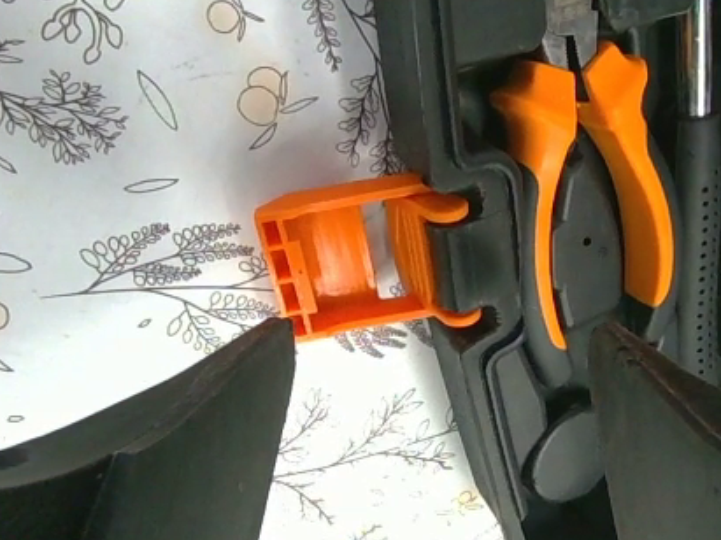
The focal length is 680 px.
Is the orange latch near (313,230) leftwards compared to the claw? Yes
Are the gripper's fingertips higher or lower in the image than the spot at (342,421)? Higher
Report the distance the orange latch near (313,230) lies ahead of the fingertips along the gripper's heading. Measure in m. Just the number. 0.026
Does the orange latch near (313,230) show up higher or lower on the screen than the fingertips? Higher
